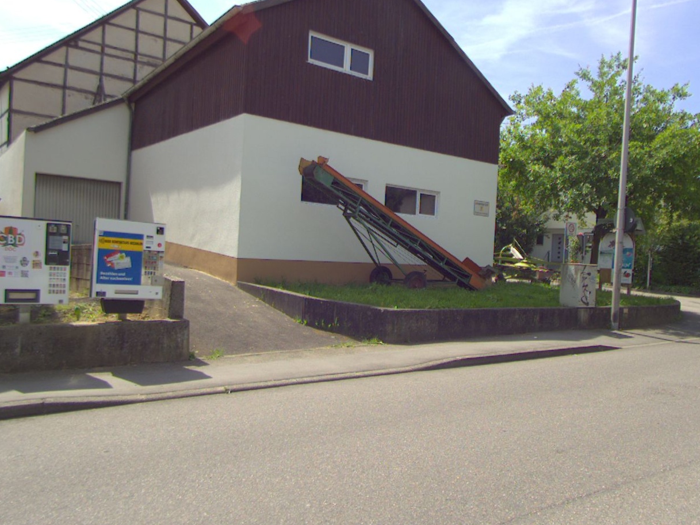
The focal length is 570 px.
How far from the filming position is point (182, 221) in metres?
14.9

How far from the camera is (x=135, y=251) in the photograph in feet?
25.2

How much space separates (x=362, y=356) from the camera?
8.78 meters

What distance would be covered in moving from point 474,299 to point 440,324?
4.58ft

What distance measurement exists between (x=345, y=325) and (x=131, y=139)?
10.9 meters

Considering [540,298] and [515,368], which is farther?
[540,298]

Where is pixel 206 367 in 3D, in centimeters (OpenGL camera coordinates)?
(-194, -135, -757)

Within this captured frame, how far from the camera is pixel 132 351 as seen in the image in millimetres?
7664

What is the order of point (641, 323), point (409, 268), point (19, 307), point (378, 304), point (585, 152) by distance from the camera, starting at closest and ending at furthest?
1. point (19, 307)
2. point (378, 304)
3. point (409, 268)
4. point (641, 323)
5. point (585, 152)

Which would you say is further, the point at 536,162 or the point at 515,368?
the point at 536,162

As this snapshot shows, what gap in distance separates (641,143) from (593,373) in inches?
386

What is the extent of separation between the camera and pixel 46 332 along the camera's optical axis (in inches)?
280

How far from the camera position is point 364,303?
1057 centimetres

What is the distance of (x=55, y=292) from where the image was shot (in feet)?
23.4

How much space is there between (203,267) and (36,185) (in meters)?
6.94

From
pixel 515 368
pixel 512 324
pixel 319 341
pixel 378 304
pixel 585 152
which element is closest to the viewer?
pixel 515 368

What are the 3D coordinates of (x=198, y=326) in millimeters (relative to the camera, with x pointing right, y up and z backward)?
(-2558, -1045, -9496)

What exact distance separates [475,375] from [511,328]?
4647mm

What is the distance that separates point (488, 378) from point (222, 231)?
24.8 ft

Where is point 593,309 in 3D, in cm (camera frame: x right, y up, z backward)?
(607, -113, -1421)

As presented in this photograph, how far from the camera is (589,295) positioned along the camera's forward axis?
46.1ft

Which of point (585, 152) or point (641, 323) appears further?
point (585, 152)

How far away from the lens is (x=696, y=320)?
16.8 meters
